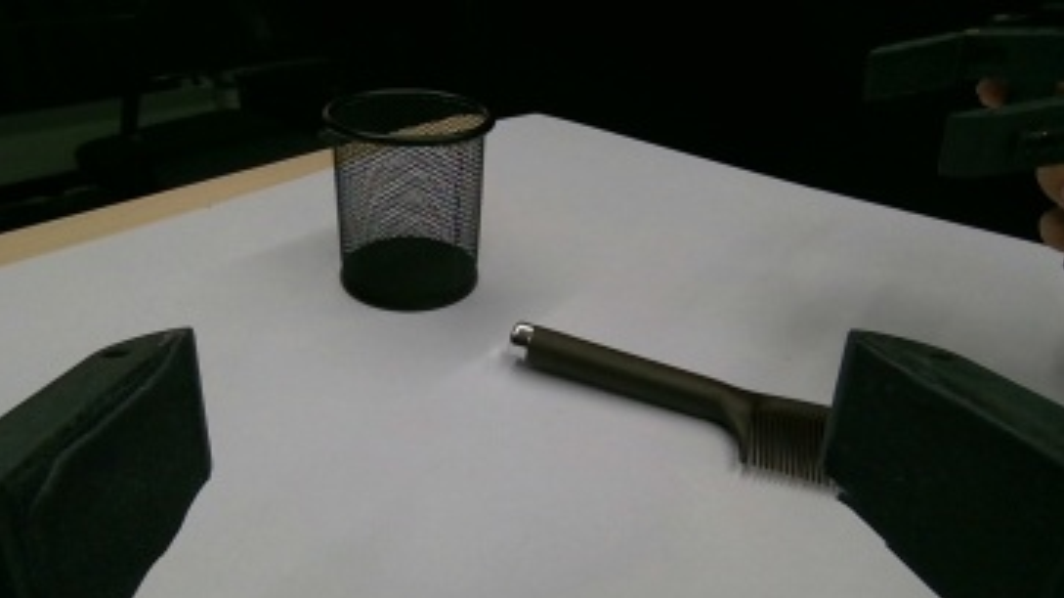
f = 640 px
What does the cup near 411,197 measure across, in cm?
8

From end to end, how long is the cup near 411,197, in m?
0.13

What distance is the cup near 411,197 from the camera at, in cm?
32

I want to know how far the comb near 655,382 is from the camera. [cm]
30

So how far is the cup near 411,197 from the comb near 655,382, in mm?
149

